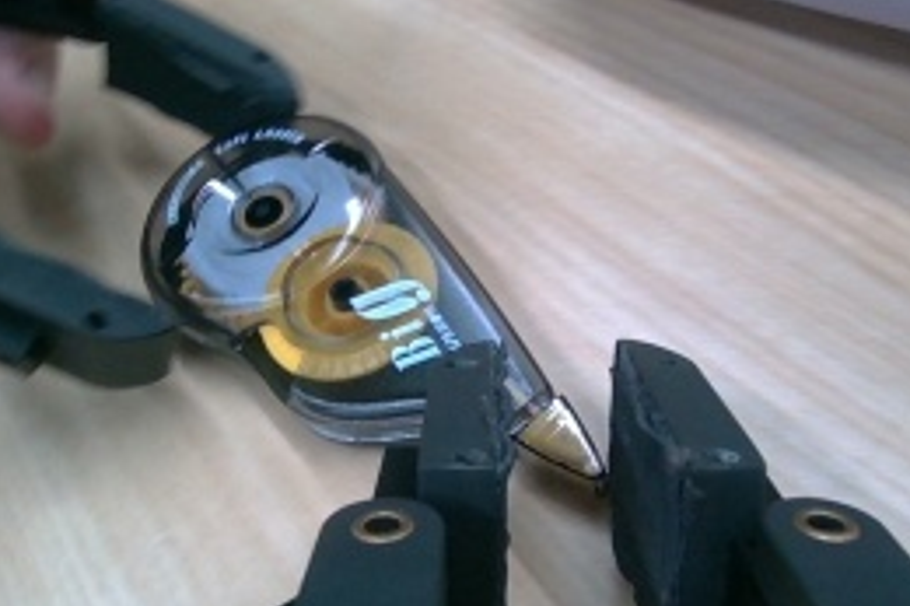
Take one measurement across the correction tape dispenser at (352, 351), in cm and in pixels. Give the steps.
True span ≈ 3.7 cm
Edges: (287, 404), (461, 263)
Span in pixels = √((461 − 287)² + (404 − 263)²) = 224 px
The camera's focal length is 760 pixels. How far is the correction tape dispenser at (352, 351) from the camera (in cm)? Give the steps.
Depth = focal length × true span / span in pixels = 760 × 3.7 / 224 = 12.6 cm
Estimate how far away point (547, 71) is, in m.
0.165
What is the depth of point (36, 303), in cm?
11.5
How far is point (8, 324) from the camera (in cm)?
12.0
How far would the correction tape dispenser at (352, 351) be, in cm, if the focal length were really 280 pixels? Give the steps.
Depth = focal length × true span / span in pixels = 280 × 3.7 / 224 = 4.6 cm
